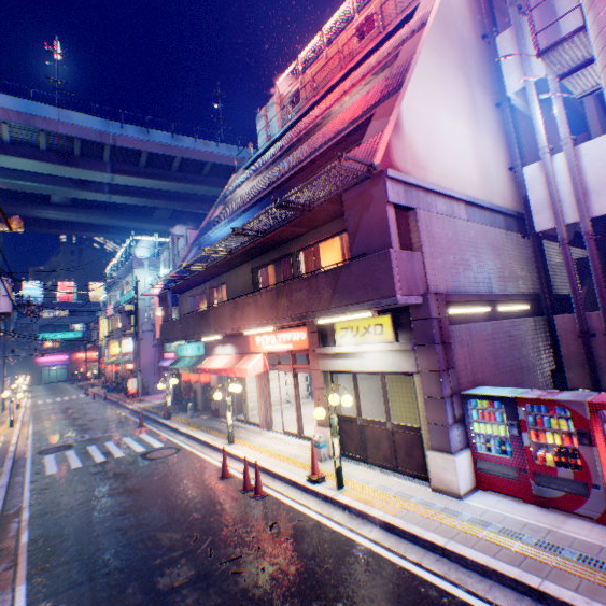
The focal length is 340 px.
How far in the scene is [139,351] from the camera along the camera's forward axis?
26979 mm

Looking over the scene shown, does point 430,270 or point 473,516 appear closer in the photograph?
point 473,516

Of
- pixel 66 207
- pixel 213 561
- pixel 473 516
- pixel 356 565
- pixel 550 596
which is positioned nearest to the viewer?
pixel 550 596

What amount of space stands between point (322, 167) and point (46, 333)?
246 ft

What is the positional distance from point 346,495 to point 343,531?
1.06 m

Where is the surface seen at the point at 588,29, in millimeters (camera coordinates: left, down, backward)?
(-4964, -4786, -6037)

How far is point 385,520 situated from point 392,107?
33.2 feet

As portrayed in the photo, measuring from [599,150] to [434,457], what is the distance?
9220 mm

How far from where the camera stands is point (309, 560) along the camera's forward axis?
20.6 feet

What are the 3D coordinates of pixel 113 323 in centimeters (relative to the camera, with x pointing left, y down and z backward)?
(2397, 248, -4260)

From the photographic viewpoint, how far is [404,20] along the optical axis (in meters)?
14.4

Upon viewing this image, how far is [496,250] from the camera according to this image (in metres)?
11.0

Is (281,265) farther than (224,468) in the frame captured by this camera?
Yes

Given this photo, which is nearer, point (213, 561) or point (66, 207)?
point (213, 561)

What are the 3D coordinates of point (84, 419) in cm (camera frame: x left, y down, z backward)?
(1447, 762, -2247)

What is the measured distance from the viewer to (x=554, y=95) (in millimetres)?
9794

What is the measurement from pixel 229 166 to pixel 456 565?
135 feet

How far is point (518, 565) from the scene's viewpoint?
17.9ft

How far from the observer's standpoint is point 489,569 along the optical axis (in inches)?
216

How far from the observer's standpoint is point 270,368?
19874mm

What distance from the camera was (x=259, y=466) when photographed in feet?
34.9

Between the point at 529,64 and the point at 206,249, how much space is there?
12.2 m

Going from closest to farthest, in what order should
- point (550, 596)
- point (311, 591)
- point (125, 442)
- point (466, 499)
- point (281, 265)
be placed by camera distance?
point (550, 596) → point (311, 591) → point (466, 499) → point (281, 265) → point (125, 442)
